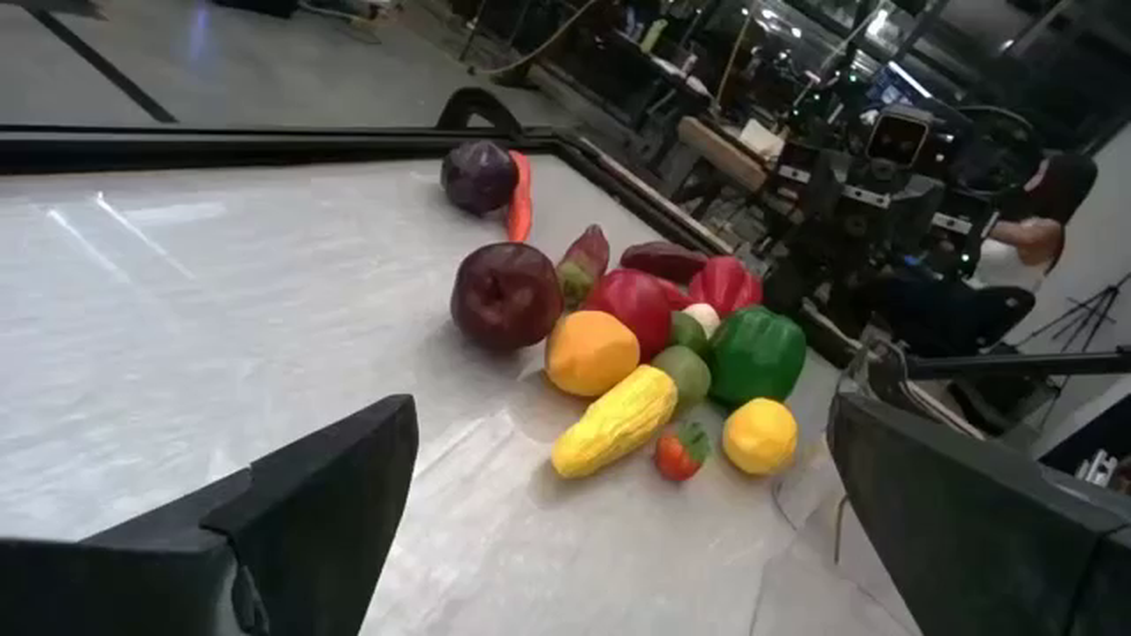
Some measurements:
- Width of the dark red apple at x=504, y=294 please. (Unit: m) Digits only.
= 0.065
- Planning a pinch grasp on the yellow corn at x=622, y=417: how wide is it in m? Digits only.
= 0.034
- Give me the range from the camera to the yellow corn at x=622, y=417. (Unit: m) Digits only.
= 0.329
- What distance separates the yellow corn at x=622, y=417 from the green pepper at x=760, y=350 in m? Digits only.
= 0.160
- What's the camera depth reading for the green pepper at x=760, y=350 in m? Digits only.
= 0.435
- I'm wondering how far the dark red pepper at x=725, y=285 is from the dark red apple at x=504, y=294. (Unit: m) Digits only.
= 0.291
